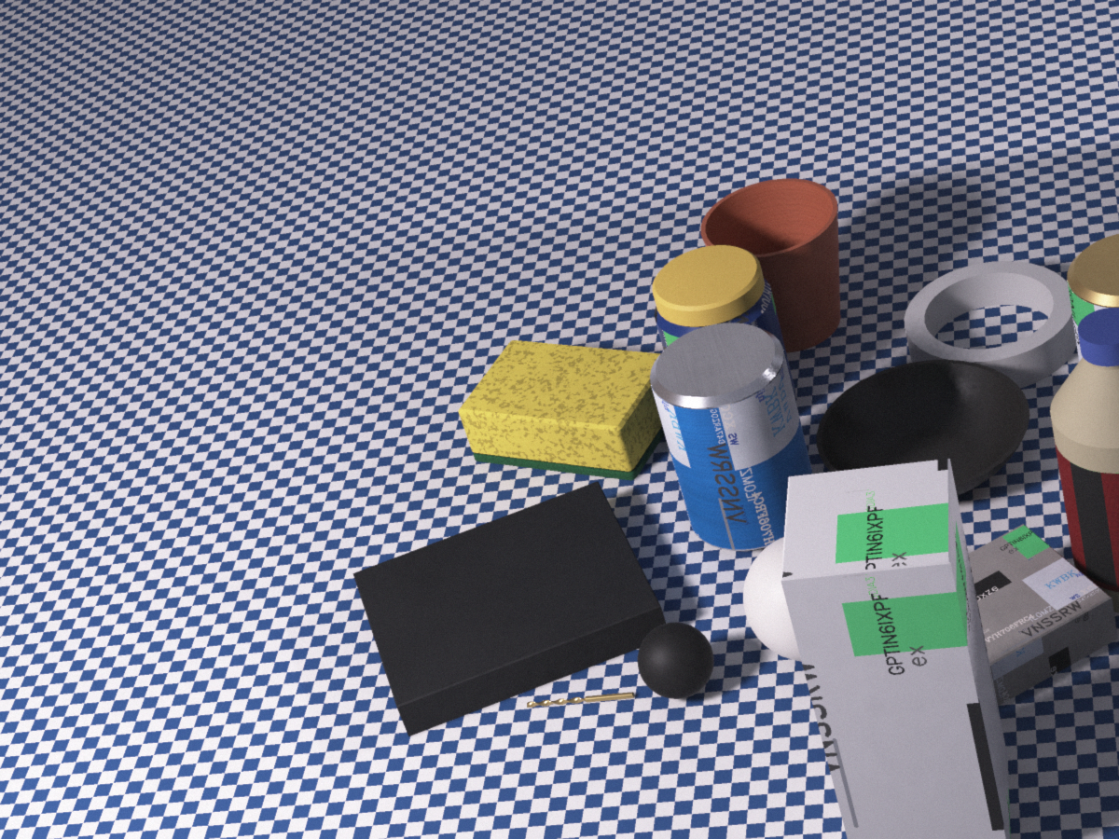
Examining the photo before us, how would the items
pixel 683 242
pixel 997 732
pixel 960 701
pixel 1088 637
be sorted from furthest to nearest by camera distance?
pixel 683 242
pixel 1088 637
pixel 997 732
pixel 960 701

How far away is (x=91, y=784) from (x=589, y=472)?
0.34 metres

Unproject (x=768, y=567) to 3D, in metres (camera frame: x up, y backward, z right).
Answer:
(-0.075, -1.198, 0.107)

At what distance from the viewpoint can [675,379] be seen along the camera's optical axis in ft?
4.15

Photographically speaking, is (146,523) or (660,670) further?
(146,523)

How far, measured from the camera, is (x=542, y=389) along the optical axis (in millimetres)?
1411

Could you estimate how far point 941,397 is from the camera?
4.441 feet

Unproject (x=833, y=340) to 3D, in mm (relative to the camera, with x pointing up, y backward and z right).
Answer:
(49, -1446, 168)

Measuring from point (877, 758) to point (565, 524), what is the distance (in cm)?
32.4

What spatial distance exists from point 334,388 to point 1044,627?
557mm

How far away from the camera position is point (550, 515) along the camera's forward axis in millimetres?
1340

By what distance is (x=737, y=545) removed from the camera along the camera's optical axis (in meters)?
1.30

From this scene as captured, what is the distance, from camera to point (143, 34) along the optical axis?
2055 mm

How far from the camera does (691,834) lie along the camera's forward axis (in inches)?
45.36

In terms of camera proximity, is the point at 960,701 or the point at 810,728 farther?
the point at 810,728

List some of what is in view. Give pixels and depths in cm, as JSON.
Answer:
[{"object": "box", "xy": [506, 607], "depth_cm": 128.6}, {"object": "sponge", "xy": [565, 410], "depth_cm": 138.7}]

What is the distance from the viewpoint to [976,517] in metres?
1.28

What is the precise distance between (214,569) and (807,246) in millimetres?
405
